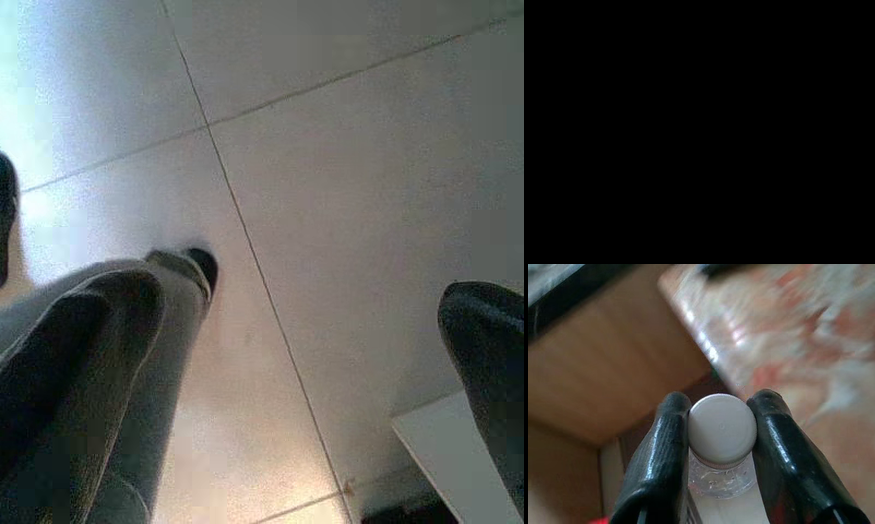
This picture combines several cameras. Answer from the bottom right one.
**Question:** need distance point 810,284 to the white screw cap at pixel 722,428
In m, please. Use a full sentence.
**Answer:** Measured point to point, point 810,284 and the white screw cap at pixel 722,428 are 0.378 m apart.

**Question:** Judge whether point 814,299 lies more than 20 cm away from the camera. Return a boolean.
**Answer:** true

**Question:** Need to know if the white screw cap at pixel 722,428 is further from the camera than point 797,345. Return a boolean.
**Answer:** false

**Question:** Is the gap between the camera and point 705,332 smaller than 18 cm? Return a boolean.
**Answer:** false

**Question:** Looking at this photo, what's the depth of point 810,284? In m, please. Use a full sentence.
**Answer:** The estimated depth of point 810,284 from the camera is 0.361 m.

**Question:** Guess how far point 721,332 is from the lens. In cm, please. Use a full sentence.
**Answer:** Point 721,332 has a depth from the camera of 38.6 cm.

